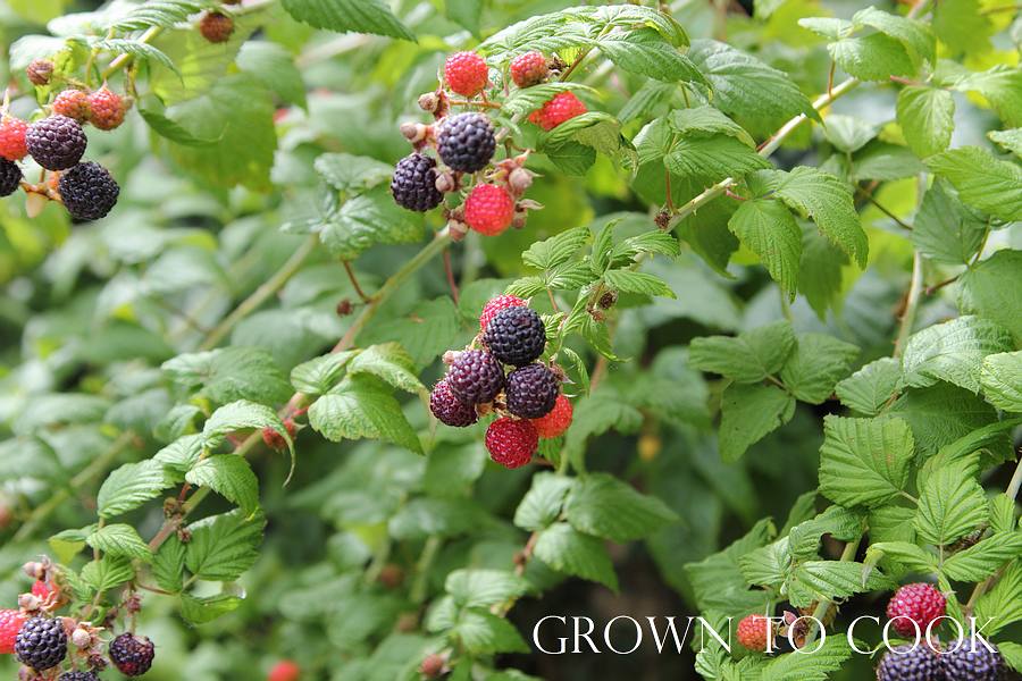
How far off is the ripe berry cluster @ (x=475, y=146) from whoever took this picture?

~32.4 centimetres.

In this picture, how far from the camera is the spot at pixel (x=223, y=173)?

~47.3 centimetres.

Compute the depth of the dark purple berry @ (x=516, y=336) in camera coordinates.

~32.7 centimetres.

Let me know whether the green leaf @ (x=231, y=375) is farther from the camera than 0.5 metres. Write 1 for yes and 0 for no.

0

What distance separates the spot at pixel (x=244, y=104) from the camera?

~46.0 centimetres.

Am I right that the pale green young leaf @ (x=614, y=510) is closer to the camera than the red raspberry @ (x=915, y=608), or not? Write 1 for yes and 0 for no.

0

